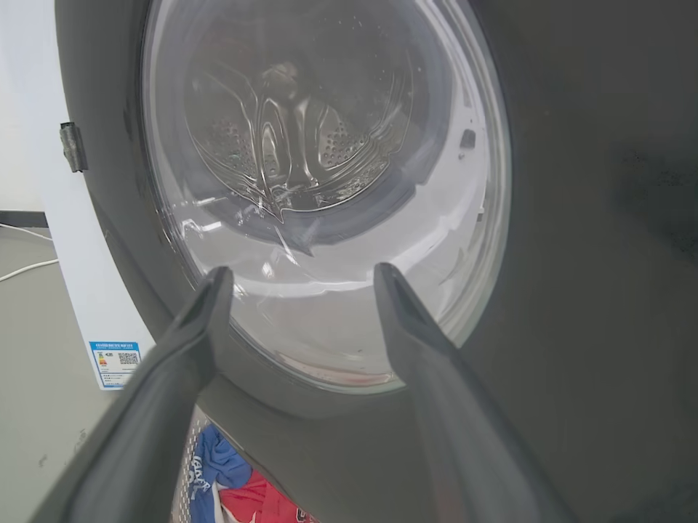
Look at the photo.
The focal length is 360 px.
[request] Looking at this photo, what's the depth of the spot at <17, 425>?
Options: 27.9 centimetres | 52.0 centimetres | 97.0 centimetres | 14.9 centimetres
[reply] 52.0 centimetres
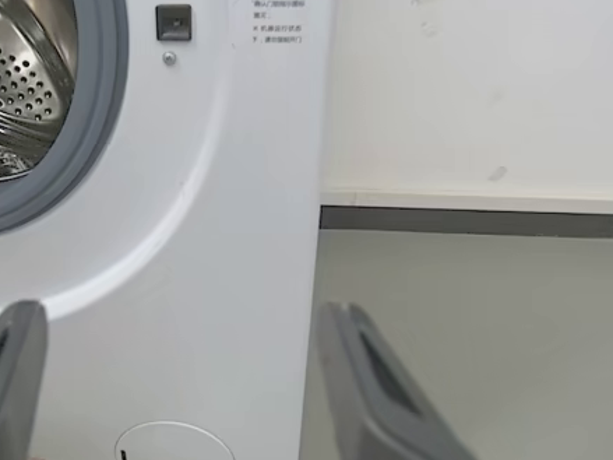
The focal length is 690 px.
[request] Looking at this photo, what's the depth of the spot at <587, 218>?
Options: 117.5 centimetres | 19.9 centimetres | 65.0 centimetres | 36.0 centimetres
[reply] 117.5 centimetres
